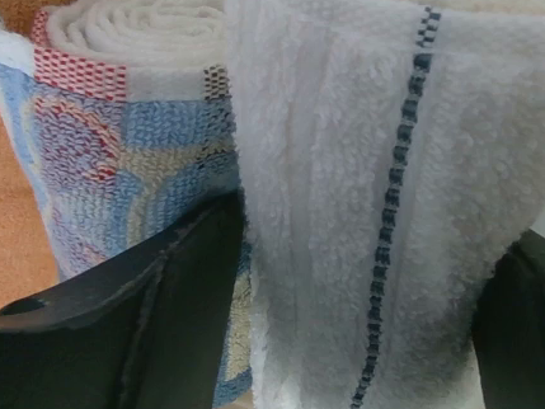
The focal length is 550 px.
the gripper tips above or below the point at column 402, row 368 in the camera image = above
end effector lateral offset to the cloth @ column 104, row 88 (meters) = 0.042 left
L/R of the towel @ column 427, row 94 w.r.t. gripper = right
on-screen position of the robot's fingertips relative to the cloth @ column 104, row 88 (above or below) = below
